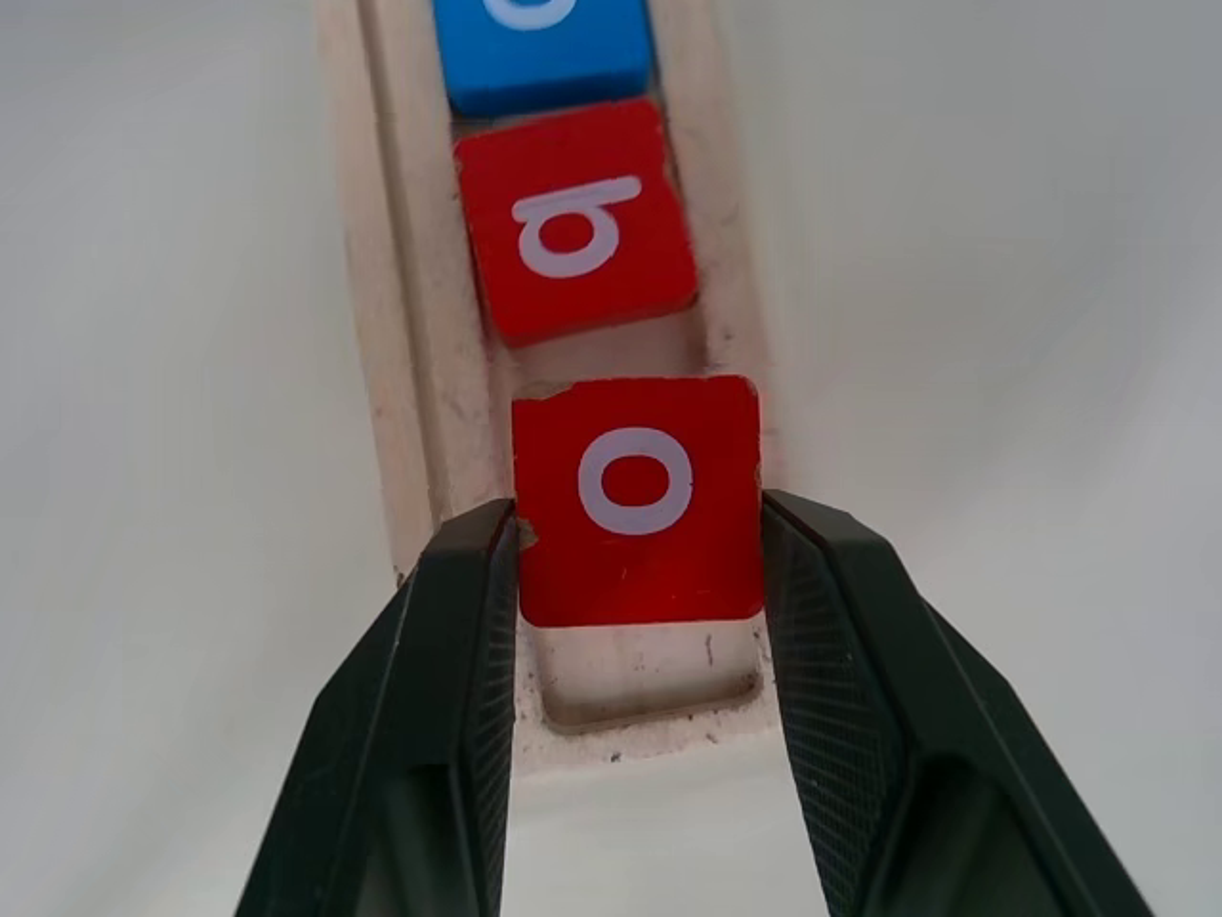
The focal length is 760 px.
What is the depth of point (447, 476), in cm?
11.0
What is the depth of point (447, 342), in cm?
11.0
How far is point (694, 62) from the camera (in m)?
0.112
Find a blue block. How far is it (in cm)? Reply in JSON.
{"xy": [516, 56], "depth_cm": 11.0}
